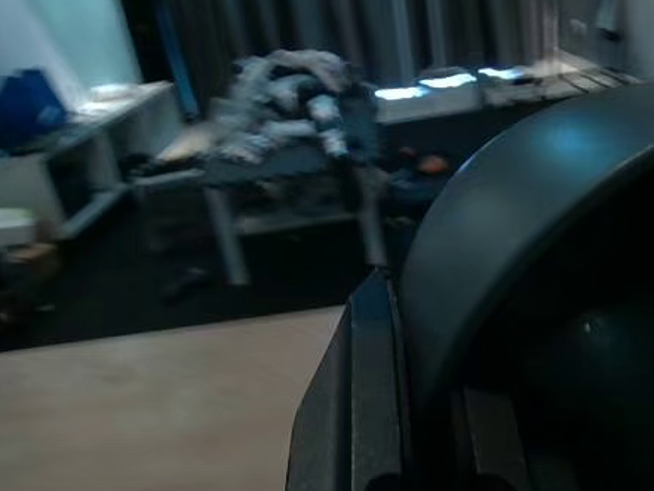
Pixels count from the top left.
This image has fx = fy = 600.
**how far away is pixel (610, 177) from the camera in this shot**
2.6 inches

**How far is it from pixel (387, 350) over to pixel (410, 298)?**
0.4 inches

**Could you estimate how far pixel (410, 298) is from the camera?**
3.3 inches

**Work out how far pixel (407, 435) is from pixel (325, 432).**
0.4 inches

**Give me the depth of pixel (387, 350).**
3.1 inches

